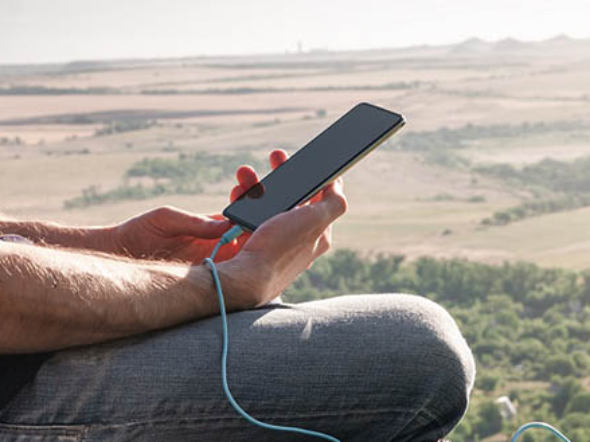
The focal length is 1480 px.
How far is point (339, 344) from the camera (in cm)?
98.4
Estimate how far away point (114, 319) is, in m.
0.936
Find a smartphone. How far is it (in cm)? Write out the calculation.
Location: (315, 164)
Opposite edges: (234, 222), (394, 112)
Apparent span = √((394 − 234)² + (222 − 112)²) = 194 px
Real span ≈ 15.0 cm
Distance from the camera = focal length × real span / apparent span = 1480 × 15.0 / 194 = 114.4 cm
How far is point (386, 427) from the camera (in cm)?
100.3
